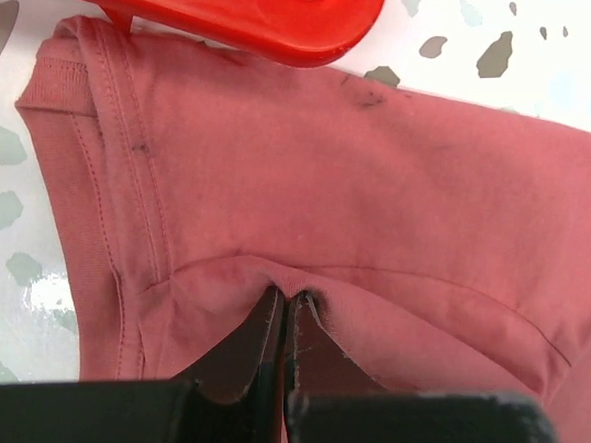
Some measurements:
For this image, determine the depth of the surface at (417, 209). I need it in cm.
19.1 cm, roughly.
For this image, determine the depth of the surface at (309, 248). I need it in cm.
18.5 cm, roughly.
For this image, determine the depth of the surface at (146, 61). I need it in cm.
15.5 cm, roughly.
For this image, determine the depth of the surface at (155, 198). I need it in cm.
16.7 cm, roughly.
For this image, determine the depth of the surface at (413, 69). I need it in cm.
19.1 cm, roughly.
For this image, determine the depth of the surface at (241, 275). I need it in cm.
16.8 cm, roughly.
